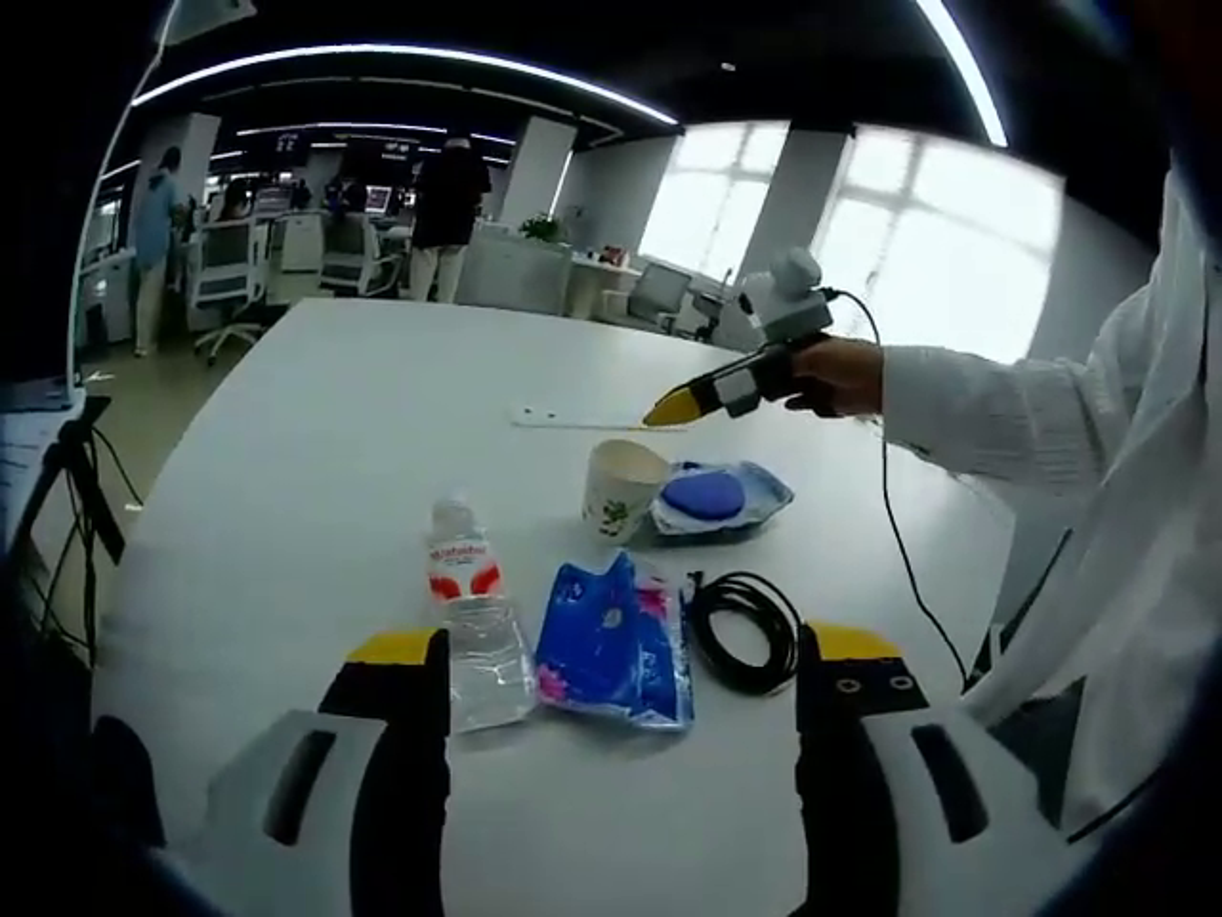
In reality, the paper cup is 2.3 inches wide.
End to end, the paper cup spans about 3.6 inches.
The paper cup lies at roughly 14.8 inches from the camera.
